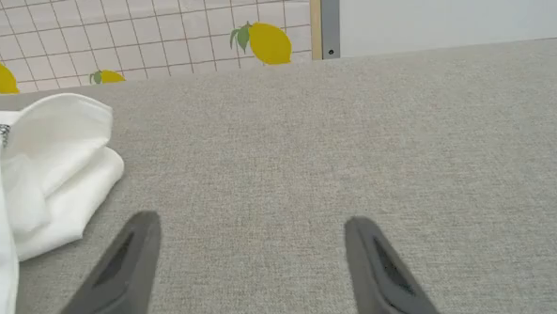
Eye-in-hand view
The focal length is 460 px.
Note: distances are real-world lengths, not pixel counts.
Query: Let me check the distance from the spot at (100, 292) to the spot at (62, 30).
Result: ~94 cm
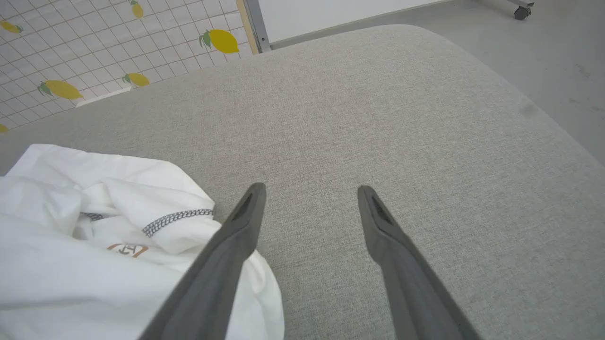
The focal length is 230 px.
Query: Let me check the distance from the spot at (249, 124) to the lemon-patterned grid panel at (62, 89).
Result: ~94 cm
